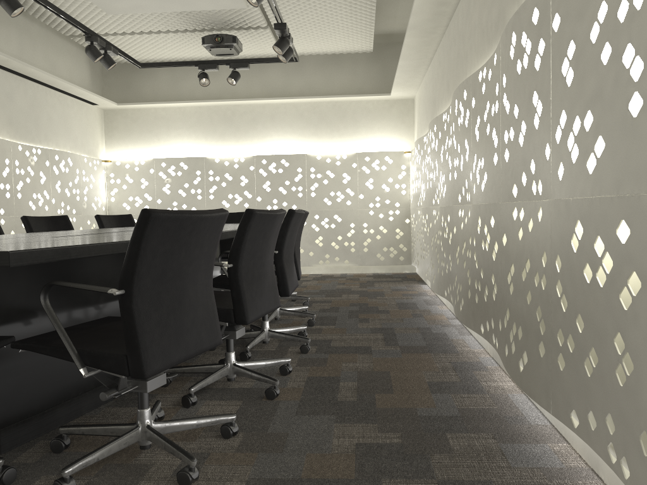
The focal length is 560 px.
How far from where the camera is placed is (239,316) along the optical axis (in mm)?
2149

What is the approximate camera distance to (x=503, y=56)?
2162 mm

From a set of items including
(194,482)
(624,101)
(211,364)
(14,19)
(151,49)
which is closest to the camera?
(624,101)

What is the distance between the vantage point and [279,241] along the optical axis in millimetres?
2827

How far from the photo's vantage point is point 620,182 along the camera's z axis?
3.91 ft

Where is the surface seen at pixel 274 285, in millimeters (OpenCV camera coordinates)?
(-218, 189, 2489)

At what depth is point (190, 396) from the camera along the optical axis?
214 cm

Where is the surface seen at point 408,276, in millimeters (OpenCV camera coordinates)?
(947, 377, 6241)

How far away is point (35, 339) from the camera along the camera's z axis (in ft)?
5.32

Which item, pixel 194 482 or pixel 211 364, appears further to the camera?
pixel 211 364

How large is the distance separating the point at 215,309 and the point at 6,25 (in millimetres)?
4448

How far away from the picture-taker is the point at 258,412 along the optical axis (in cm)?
208

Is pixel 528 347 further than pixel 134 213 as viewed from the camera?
No

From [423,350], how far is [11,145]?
3995 mm

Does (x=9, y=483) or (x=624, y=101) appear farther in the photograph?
(x=9, y=483)

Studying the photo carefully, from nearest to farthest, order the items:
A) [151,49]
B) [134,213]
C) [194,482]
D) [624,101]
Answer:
1. [624,101]
2. [194,482]
3. [151,49]
4. [134,213]

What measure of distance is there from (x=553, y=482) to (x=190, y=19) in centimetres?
477

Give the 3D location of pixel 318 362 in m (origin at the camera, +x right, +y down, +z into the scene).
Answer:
(-0.03, 0.59, 2.74)

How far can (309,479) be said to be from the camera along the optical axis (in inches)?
60.8

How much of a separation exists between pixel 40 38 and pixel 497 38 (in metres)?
4.67

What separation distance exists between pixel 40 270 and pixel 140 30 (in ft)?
13.3

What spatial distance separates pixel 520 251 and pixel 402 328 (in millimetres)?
1563

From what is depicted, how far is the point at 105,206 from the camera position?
6.61m
